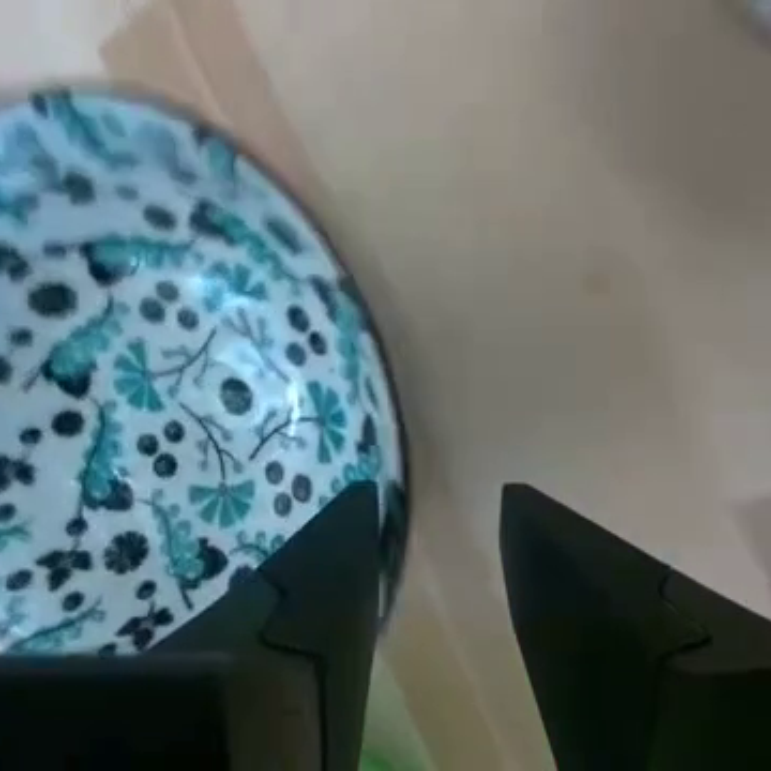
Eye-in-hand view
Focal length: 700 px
What's the distance from the claw tips to the teal-patterned white bowl at (129, 395)?
(a) 183 millimetres
(b) 97 millimetres
Answer: b
